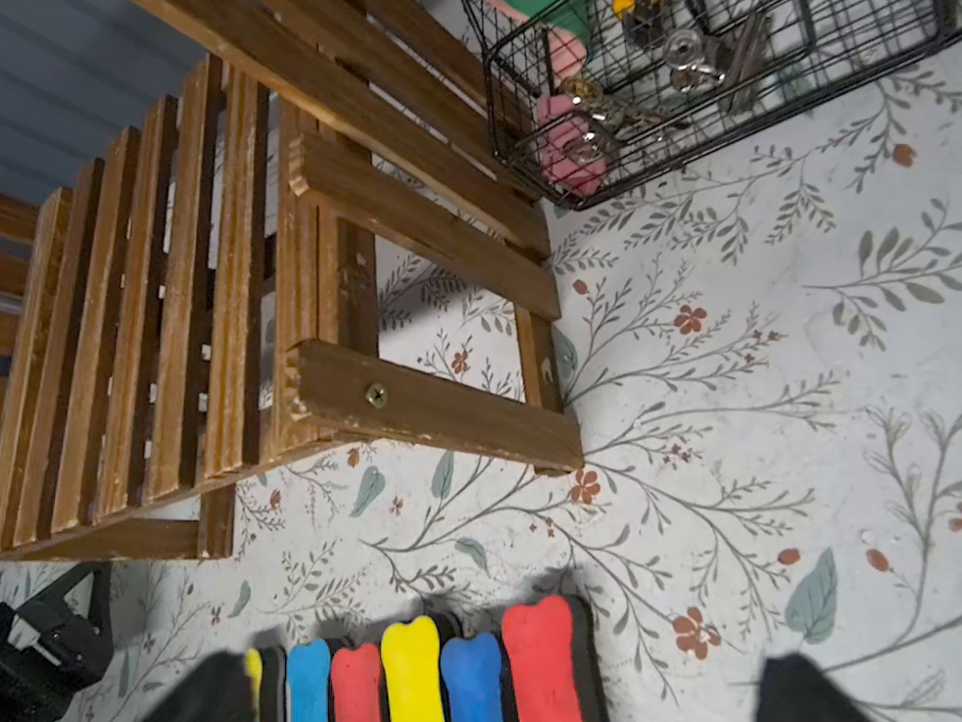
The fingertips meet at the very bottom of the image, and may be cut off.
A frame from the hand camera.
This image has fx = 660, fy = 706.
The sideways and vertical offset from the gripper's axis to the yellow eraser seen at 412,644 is 5.1 cm left and 20.3 cm down.
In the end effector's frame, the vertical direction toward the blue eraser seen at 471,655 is down.
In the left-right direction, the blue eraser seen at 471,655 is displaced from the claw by 2.0 cm left.
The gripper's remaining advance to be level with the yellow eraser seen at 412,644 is 16.7 cm.
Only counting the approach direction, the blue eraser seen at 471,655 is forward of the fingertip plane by 14.9 cm.
